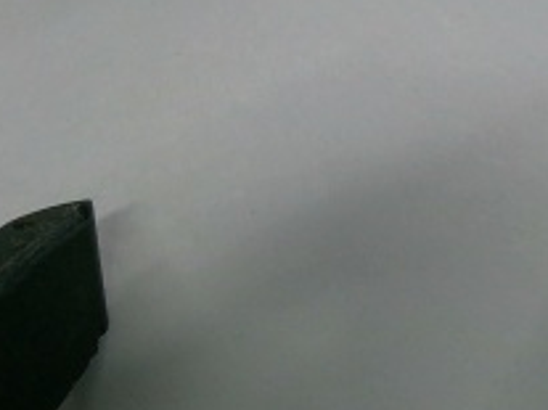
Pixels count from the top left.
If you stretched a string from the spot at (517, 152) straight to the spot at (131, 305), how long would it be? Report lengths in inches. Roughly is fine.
Roughly 3 inches
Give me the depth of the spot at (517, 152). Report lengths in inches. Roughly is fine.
Roughly 4 inches
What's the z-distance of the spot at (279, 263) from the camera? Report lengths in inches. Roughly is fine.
Roughly 4 inches
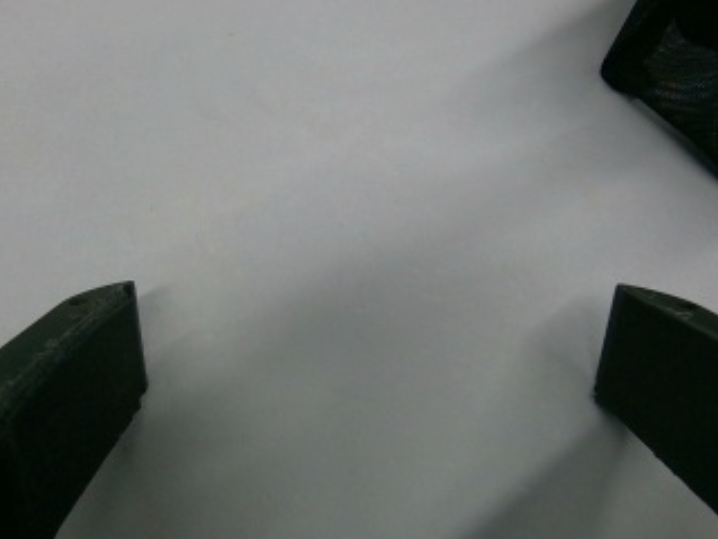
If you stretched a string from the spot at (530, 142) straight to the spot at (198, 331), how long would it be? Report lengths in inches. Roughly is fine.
Roughly 4 inches
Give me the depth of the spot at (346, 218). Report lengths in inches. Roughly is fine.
Roughly 5 inches
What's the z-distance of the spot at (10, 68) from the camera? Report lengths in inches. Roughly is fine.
Roughly 5 inches
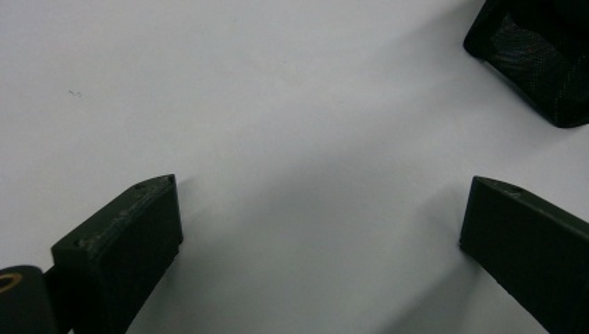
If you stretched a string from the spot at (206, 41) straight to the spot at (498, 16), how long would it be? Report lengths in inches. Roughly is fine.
Roughly 5 inches
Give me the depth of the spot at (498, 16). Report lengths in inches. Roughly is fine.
Roughly 5 inches
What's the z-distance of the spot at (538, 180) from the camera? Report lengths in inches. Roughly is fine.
Roughly 4 inches
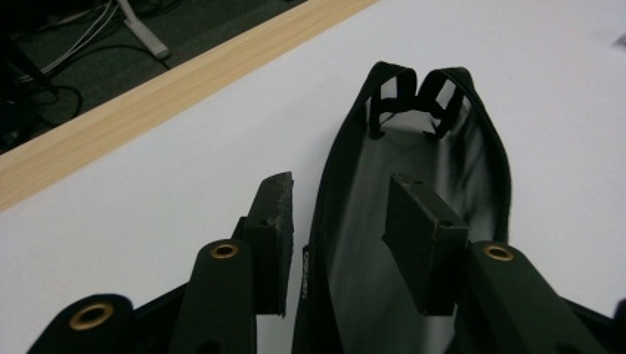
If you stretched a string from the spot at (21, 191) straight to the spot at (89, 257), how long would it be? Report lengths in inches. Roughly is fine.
Roughly 5 inches
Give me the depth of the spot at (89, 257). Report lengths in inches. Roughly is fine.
Roughly 8 inches
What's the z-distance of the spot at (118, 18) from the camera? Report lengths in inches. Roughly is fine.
Roughly 77 inches
